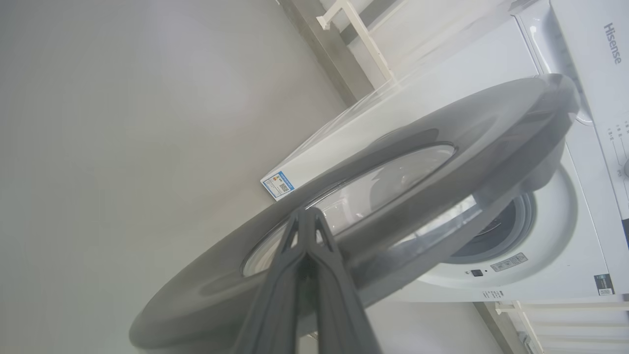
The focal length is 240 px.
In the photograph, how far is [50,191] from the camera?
44.9cm

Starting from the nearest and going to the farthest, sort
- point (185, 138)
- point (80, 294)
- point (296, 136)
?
point (80, 294) < point (185, 138) < point (296, 136)

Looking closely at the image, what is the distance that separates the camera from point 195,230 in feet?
1.970

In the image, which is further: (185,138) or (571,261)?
(185,138)

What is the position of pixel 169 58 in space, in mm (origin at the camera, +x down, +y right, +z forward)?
(-337, -429, 699)

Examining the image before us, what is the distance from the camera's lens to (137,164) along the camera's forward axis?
1.855ft

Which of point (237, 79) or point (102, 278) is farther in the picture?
point (237, 79)

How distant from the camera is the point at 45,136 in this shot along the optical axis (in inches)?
18.46

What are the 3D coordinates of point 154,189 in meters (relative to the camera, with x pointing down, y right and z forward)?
(0.043, -0.384, 0.572)

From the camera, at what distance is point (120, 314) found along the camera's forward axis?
458mm

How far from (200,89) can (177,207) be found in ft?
1.204

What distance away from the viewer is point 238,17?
3.018 feet

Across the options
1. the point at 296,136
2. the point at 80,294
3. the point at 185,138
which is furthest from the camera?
the point at 296,136

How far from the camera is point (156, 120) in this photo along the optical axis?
62.5 cm

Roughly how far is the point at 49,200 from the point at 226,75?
1.863ft

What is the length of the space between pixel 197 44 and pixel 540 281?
44.85 inches

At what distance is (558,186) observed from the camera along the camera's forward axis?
415 millimetres

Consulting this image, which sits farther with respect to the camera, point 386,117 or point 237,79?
point 237,79

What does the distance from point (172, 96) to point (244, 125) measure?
22.0 centimetres

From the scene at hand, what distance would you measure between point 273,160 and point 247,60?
392 mm

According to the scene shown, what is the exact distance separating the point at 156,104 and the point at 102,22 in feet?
0.875

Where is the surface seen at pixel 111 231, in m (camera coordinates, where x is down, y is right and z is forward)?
(0.125, -0.427, 0.494)

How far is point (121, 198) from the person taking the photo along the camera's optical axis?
20.62 inches
